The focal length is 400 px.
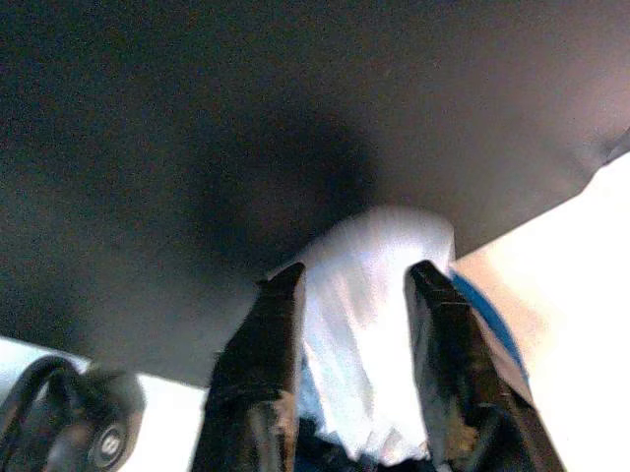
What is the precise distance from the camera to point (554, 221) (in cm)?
68.4

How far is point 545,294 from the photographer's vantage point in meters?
0.634

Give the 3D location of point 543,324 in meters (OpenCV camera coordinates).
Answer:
(0.355, 0.143, 0.616)

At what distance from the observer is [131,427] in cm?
65.4

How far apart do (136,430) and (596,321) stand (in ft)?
2.464

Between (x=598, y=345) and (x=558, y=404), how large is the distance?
11.0 cm

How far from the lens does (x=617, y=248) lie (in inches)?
25.48

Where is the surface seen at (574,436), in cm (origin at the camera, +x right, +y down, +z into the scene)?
(35.3, 27.8, 54.1)

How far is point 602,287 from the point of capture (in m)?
0.625

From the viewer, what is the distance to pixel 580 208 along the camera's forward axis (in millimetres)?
685

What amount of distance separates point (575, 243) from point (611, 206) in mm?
99

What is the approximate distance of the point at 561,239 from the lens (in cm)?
66.9

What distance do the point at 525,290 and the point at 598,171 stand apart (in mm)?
272

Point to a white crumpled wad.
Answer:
[369,324]

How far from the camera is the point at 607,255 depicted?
645mm
